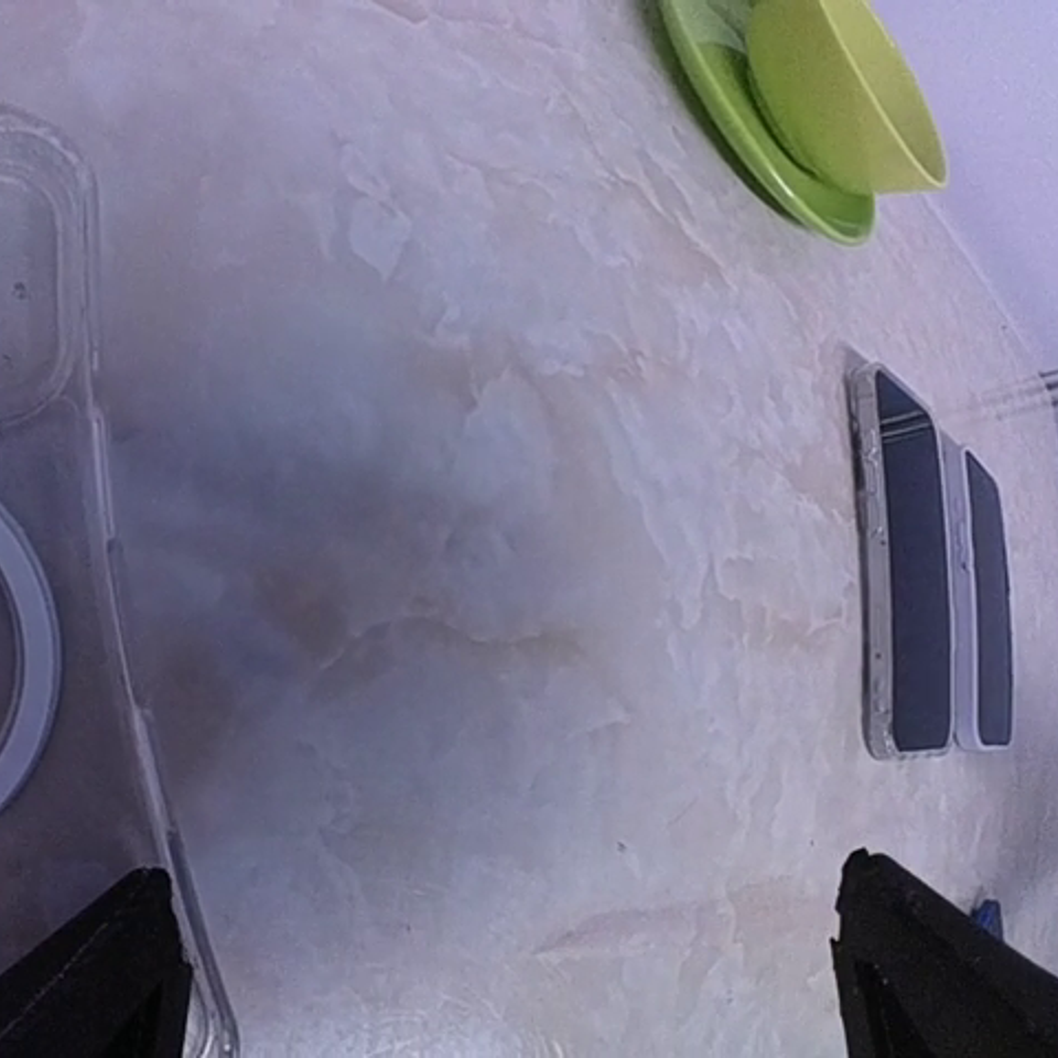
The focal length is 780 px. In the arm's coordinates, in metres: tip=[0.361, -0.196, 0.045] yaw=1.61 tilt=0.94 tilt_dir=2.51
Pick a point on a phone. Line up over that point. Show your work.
Phone: at (900, 452)
Going straight down, the gripper lands at: (362, 871)
Offset right in the image ≈ 0.228 m
Offset up in the image ≈ 0.118 m
Image right, in the arm's axes = (cos(yaw), sin(yaw)) = (cos(1.61), sin(1.61)) = (-0.039, 0.999)
Image up, in the arm's axes = (-sin(yaw), cos(yaw)) = (-0.999, -0.039)
Move = offset right · image right + offset up · image up = 0.228 · (-0.039, 0.999) + 0.118 · (-0.999, -0.039) = (-0.127, 0.223) m
New position = tip + move = (0.361, -0.196) + (-0.127, 0.223) = (0.234, 0.027) m
Length of the move = √((-0.127)² + 0.223²) = 0.257 m
Already lined up (within 0.02 m)? 0.257 ≥ 0.02, so no
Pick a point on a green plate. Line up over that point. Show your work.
Green plate: at (719, 45)
Going straight down, the gripper lands at: (362, 871)
Offset right in the image ≈ 0.138 m
Offset up in the image ≈ 0.271 m
Image right, in the arm's axes = (cos(yaw), sin(yaw)) = (cos(1.61), sin(1.61)) = (-0.039, 0.999)
Image up, in the arm's axes = (-sin(yaw), cos(yaw)) = (-0.999, -0.039)
Move = offset right · image right + offset up · image up = 0.138 · (-0.039, 0.999) + 0.271 · (-0.999, -0.039) = (-0.276, 0.127) m
New position = tip + move = (0.361, -0.196) + (-0.276, 0.127) = (0.085, -0.069) m
Length of the move = √((-0.276)² + 0.127²) = 0.304 m
Already lined up (within 0.02 m)? 0.304 ≥ 0.02, so no
